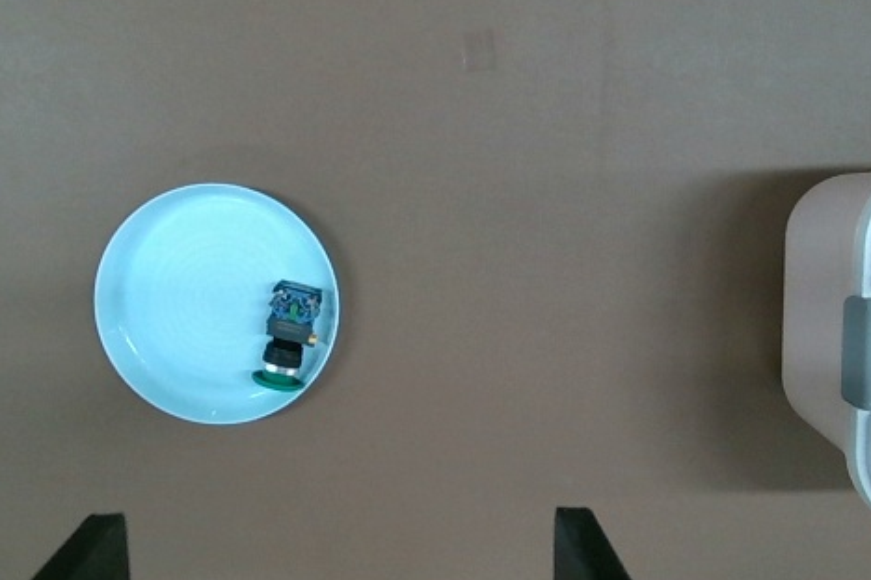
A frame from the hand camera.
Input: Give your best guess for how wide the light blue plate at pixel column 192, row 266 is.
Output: 18.4 cm
